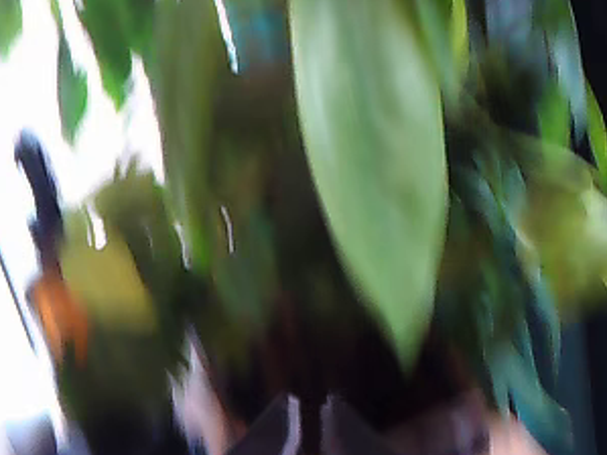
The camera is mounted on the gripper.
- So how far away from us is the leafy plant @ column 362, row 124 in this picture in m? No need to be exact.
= 0.20
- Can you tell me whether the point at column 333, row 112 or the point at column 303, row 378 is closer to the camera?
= point at column 333, row 112
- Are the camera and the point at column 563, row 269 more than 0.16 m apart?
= Yes.
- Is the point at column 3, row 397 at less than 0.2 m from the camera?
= No.
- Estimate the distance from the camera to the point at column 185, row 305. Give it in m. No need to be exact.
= 0.44
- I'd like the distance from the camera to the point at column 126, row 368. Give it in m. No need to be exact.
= 0.43
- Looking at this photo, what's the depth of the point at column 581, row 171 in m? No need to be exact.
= 0.38
